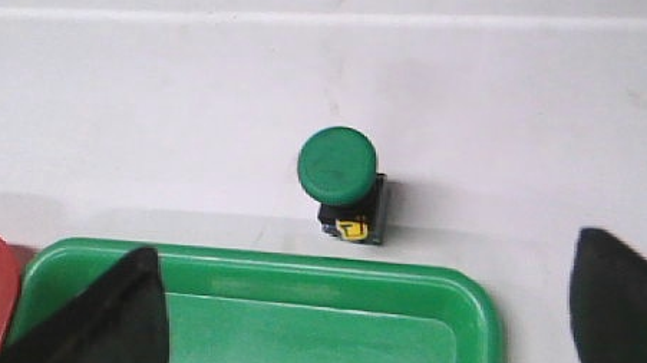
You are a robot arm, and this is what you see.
Depth of the green button from the viewer?
=> 31.8 cm
Check whether the green button measures more than 2.5 cm from side to side. (Y/N)
=> Y
